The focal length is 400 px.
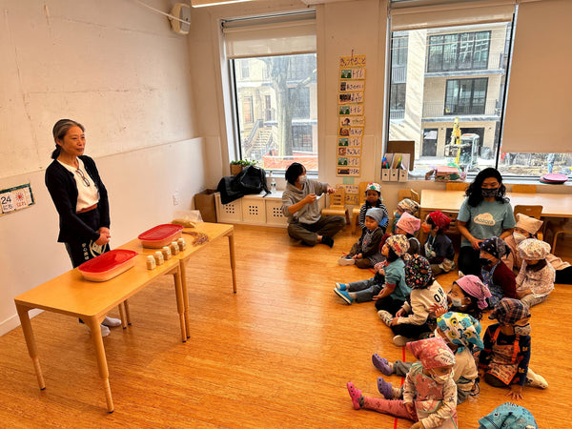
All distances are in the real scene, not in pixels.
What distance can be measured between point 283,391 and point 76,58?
3.79 metres

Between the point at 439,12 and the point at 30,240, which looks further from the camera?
the point at 439,12

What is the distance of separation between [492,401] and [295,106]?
4.65 metres

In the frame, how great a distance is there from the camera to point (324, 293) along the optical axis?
155 inches

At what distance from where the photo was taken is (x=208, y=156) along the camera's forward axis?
251 inches

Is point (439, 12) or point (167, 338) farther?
point (439, 12)

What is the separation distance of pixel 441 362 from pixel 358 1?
4.52 metres

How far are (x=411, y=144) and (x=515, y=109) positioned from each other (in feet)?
4.19

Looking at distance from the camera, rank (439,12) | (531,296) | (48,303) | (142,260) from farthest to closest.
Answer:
(439,12)
(531,296)
(142,260)
(48,303)

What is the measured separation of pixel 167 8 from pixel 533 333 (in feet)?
18.6

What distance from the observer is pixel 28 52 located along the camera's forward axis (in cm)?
358

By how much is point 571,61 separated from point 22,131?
5793 millimetres

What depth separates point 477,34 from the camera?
4.89 meters

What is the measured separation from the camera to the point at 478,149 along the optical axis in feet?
17.4

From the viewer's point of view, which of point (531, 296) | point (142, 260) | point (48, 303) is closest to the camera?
point (48, 303)

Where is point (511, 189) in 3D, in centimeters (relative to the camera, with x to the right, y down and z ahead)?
(284, -32, 500)

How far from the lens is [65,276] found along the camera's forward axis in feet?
9.00

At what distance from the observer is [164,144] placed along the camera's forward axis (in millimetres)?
5336

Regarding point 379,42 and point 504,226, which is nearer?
point 504,226

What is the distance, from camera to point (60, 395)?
8.83ft

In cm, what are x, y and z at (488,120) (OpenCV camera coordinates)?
(263, -122, 515)

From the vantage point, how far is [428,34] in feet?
16.7

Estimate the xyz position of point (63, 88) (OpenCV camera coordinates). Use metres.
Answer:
(-2.21, -1.26, 3.94)
